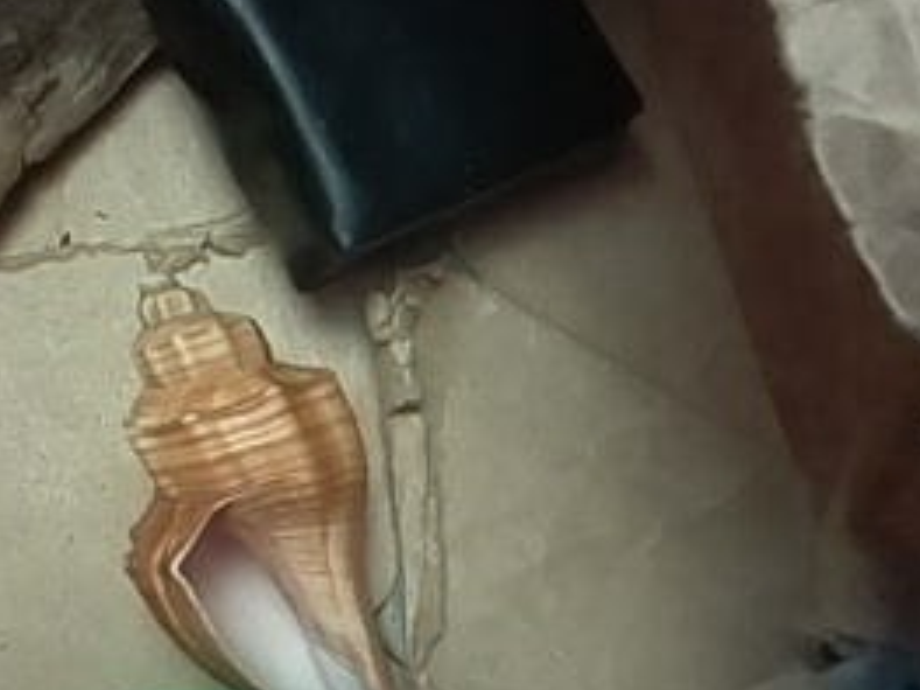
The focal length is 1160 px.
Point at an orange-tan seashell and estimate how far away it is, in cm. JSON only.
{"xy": [246, 562], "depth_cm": 13.5}
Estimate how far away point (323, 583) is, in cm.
13.8
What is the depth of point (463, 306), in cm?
15.8
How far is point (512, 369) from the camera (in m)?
0.158
